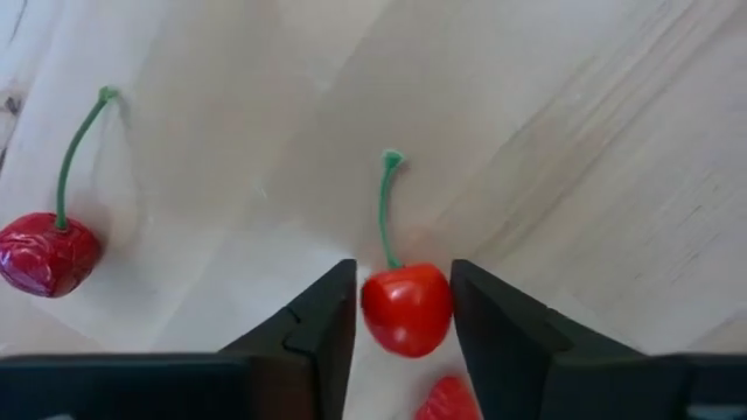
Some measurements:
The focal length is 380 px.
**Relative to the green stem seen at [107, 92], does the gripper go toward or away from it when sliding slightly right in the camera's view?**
Away from

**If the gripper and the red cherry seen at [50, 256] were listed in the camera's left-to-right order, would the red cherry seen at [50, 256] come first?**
Yes

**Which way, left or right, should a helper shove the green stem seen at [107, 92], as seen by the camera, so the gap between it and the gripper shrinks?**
Right

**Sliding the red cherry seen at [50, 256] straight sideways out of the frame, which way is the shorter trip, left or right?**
Left

